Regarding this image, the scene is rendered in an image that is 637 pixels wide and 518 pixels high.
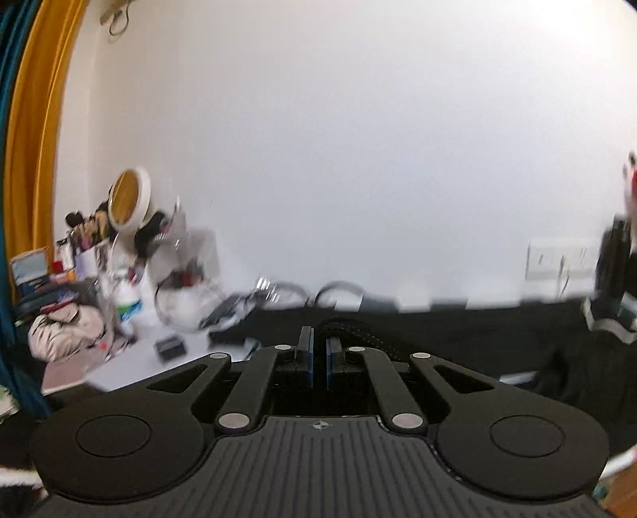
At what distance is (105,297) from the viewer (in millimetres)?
694

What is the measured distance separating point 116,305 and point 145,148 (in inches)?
20.86

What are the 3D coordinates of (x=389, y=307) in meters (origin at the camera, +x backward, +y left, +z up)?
(-0.733, -0.178, -0.108)

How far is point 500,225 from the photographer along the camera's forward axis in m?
0.661

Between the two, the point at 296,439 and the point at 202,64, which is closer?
the point at 296,439

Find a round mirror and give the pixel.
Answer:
(129, 199)

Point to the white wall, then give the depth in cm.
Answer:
[358,139], 69.0 cm

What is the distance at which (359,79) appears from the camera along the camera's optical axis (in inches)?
25.54

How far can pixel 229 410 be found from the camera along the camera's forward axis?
63 mm

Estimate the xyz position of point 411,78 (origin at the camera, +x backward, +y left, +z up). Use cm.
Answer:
(-61.8, -23.6, 47.0)

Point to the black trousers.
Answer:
(457,334)

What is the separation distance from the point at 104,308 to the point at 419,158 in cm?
94.3

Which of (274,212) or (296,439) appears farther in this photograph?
(274,212)

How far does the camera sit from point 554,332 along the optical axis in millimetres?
468

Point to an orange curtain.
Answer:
[31, 119]

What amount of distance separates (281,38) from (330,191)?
1.547ft

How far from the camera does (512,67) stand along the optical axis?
53.4 cm

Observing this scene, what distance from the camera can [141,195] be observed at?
30.18 inches

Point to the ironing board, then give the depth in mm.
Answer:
(119, 370), 487 mm

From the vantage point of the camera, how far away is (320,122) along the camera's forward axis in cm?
69.8

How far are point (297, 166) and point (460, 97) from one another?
46.9cm

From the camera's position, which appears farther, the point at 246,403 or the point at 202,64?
the point at 202,64
